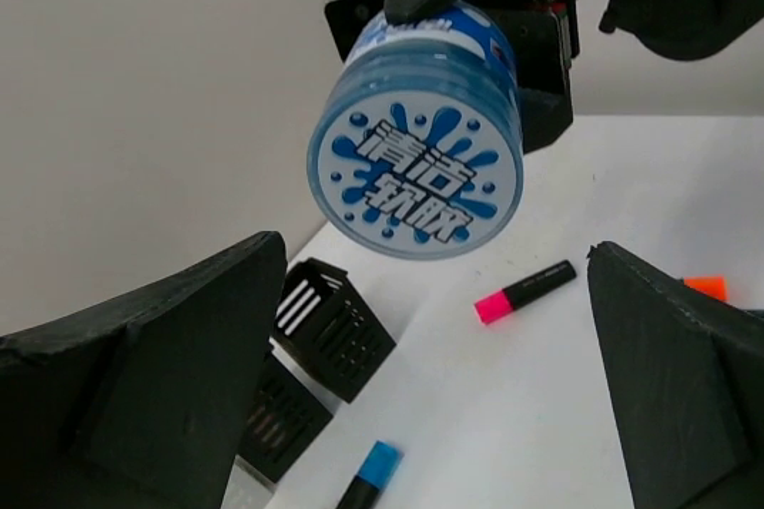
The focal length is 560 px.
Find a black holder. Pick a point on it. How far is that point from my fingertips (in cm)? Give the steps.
Where the fingertips would meet: at (433, 253), depth: about 14.9 cm
Black holder: at (328, 327), depth: about 51.2 cm
Forward = object depth - fingertip depth = 51.2 - 14.9 = 36.3 cm
Right of the fingertips: about -11.1 cm
Down from the fingertips: about 10.8 cm
Straight-line distance = sqrt(forward^2 + right^2 + down^2) = sqrt(36.3^2 + (-11.1)^2 + 10.8^2) = 39.5 cm
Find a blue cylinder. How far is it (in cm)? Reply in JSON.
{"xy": [416, 143], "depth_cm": 15.6}
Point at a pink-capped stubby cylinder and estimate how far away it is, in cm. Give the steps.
Position in the image: (539, 284)
Edge pixels: (479, 314), (572, 268)
Apparent size = sqrt((572 - 479)^2 + (314 - 268)^2) = 104 px
Real size: about 10.2 cm
Distance from the camera = focal length * real size / apparent size = 560 * 10.2 / 104 = 54.9 cm
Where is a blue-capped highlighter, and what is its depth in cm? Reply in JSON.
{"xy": [375, 474], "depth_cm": 45.8}
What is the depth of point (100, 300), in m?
0.600
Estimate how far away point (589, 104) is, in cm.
83.1
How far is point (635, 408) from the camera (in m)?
0.111
